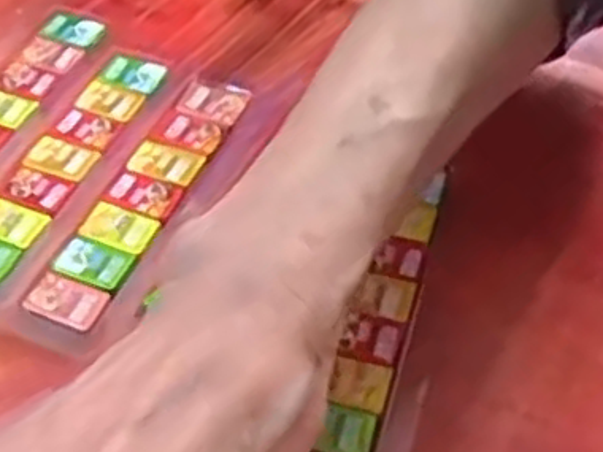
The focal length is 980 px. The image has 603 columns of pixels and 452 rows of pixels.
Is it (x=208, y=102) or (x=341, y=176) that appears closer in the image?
(x=341, y=176)

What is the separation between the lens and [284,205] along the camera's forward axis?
0.247 metres

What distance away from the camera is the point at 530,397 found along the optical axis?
11.79 inches

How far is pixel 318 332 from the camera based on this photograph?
230 millimetres

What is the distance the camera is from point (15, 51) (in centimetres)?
40.0

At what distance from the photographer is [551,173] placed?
14.15 inches

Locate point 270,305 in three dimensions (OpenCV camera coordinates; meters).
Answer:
(-0.007, 0.019, 0.230)

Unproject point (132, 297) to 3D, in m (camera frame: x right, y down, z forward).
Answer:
(-0.055, 0.023, 0.314)

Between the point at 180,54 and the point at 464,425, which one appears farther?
the point at 180,54

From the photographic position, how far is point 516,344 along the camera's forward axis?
0.311m

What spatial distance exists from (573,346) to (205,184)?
134 millimetres

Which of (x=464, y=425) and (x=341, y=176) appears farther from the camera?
(x=464, y=425)

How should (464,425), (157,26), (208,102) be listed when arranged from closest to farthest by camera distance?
(464,425)
(208,102)
(157,26)

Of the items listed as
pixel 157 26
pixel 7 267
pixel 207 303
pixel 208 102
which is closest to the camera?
pixel 207 303

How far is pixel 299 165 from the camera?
257mm

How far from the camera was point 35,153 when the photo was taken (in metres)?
0.359

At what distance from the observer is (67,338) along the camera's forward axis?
0.307m

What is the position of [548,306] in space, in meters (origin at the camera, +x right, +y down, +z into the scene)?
(0.078, 0.026, 0.320)

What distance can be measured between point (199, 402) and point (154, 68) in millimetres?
207

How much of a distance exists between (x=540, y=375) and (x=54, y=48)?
0.750 feet

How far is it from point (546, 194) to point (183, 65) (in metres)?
0.150

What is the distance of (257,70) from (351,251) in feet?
0.577

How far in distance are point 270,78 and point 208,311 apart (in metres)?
0.185
